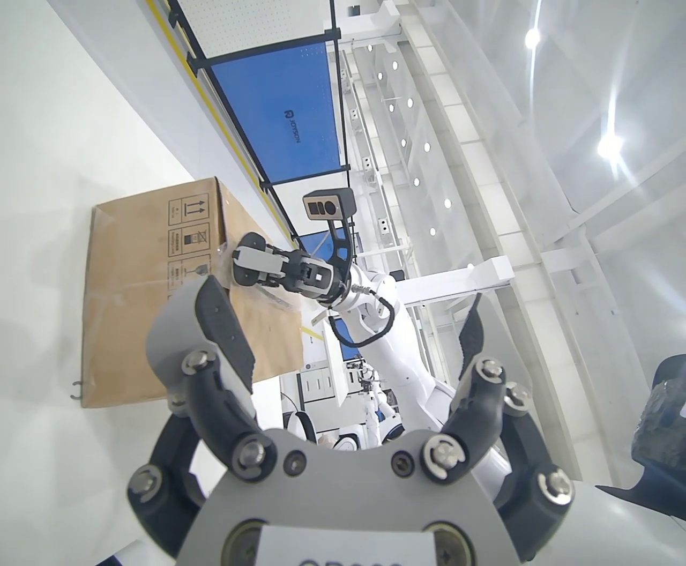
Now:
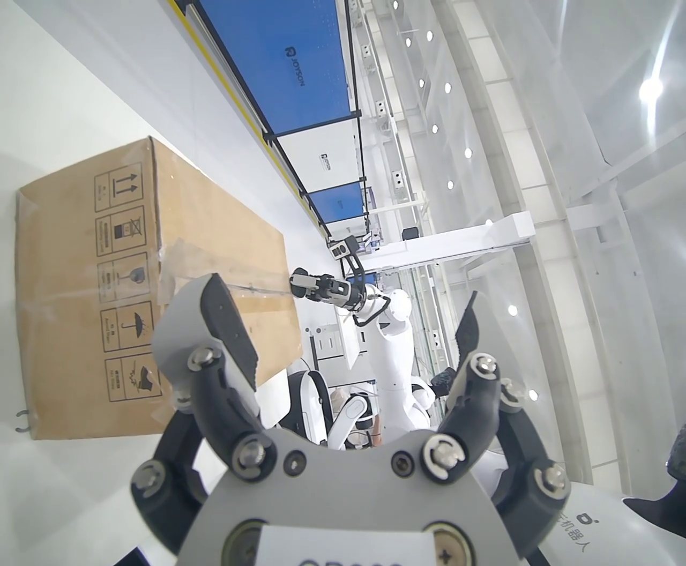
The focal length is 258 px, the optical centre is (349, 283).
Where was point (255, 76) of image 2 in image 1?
[257, 133]
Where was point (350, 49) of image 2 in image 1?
[341, 112]
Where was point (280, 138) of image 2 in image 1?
[275, 186]
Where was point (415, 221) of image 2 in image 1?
[401, 264]
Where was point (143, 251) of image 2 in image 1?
[207, 253]
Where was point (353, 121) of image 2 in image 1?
[343, 173]
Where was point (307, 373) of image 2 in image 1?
[295, 413]
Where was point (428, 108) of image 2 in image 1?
[410, 163]
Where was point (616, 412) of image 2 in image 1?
[609, 453]
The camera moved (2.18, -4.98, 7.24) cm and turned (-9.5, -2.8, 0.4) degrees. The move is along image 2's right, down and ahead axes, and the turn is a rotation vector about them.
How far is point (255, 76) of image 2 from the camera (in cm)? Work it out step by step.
In image 1: (257, 133)
Lens distortion: too large to triangulate
Depth ≈ 218.9 cm
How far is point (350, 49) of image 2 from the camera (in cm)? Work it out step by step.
In image 1: (341, 112)
Lens distortion: too large to triangulate
Depth ≈ 211.5 cm
